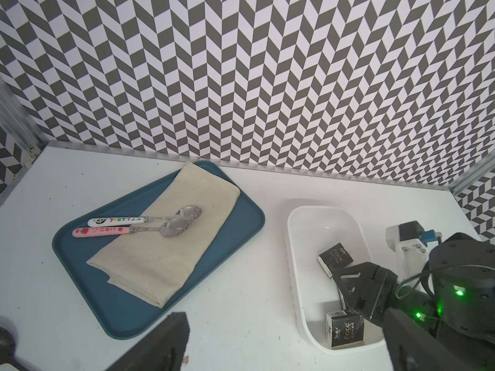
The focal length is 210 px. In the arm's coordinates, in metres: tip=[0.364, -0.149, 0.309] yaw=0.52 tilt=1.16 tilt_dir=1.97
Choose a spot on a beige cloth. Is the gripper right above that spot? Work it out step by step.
Beige cloth: pixel (148, 263)
Where the gripper would land: (219, 351)
Error right in the picture ≈ -0.140 m
Error up in the picture ≈ 0.114 m
Picture right, in the arm's axes = (cos(yaw), sin(yaw)) = (cos(0.52), sin(0.52)) = (0.868, 0.497)
Picture up, in the arm's axes = (-sin(yaw), cos(yaw)) = (-0.497, 0.868)
Move = error right × picture right + error up × picture up = -0.140 × (0.868, 0.497) + 0.114 × (-0.497, 0.868) = (-0.178, 0.029) m
Target = tip + move = (0.364, -0.149) + (-0.178, 0.029) = (0.186, -0.120) m
Length of the move = √((-0.178)² + 0.029²) = 0.180 m
Lined up (within 0.02 m)? 0.180 ≥ 0.02, so no
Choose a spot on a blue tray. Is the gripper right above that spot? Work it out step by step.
Blue tray: pixel (125, 316)
Where the gripper would land: (219, 351)
Error right in the picture ≈ -0.150 m
Error up in the picture ≈ 0.040 m
Picture right, in the arm's axes = (cos(yaw), sin(yaw)) = (cos(0.52), sin(0.52)) = (0.868, 0.497)
Picture up, in the arm's axes = (-sin(yaw), cos(yaw)) = (-0.497, 0.868)
Move = error right × picture right + error up × picture up = -0.150 × (0.868, 0.497) + 0.040 × (-0.497, 0.868) = (-0.150, -0.040) m
Target = tip + move = (0.364, -0.149) + (-0.150, -0.040) = (0.214, -0.189) m
Length of the move = √((-0.150)² + (-0.040)²) = 0.155 m
Lined up (within 0.02 m)? 0.155 ≥ 0.02, so no
